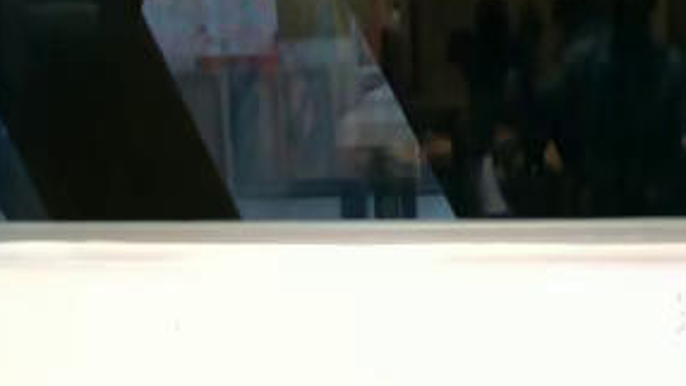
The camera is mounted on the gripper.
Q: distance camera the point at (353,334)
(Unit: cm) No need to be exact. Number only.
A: 73
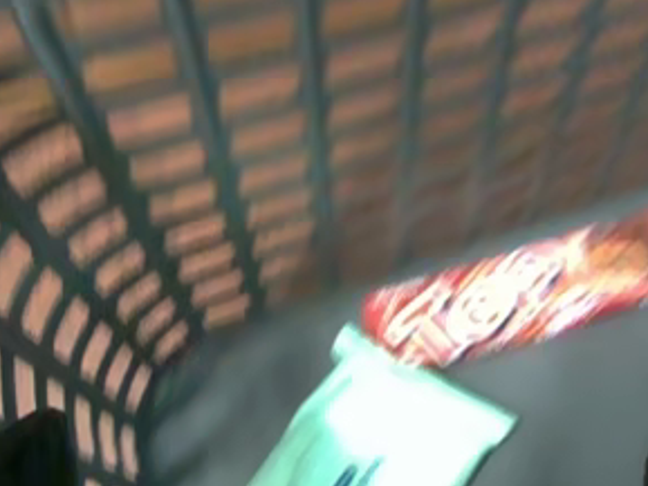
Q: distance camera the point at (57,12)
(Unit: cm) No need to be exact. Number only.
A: 19
